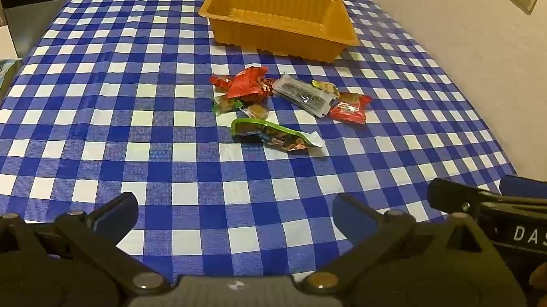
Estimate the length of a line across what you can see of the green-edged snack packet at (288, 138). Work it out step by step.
True size ~ 11.0 cm
Edge pixels: (231, 125), (321, 146)
Size in pixels = sqrt((321 - 231)**2 + (146 - 125)**2) = 92 px
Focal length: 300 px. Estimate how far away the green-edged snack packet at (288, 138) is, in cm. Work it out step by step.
Depth = focal length * true size / size in pixels = 300 * 11.0 / 92 = 35.9 cm
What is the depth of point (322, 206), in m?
0.309
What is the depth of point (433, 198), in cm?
15.1
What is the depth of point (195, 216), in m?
0.288
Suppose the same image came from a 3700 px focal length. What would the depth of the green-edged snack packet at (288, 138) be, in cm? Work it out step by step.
Depth = focal length * true size / size in pixels = 3700 * 11.0 / 92 = 442.4 cm
